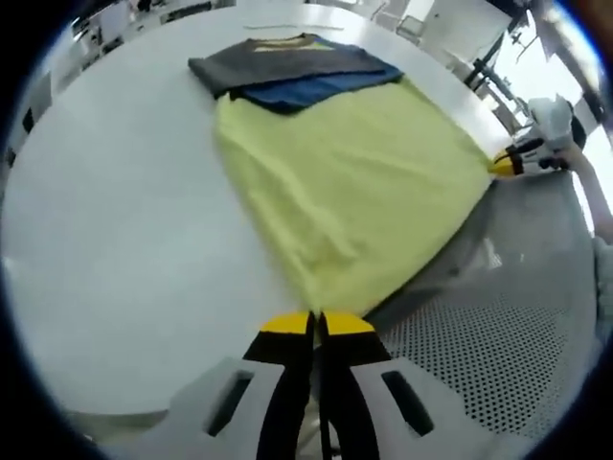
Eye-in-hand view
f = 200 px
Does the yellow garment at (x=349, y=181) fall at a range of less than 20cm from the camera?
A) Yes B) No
A) Yes
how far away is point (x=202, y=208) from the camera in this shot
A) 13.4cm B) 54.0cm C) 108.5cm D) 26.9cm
A) 13.4cm
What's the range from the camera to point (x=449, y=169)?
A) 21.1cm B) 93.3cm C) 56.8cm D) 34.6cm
A) 21.1cm
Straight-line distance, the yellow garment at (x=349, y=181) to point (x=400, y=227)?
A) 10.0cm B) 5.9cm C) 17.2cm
B) 5.9cm
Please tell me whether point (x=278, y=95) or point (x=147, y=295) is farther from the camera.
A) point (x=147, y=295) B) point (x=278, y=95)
B) point (x=278, y=95)
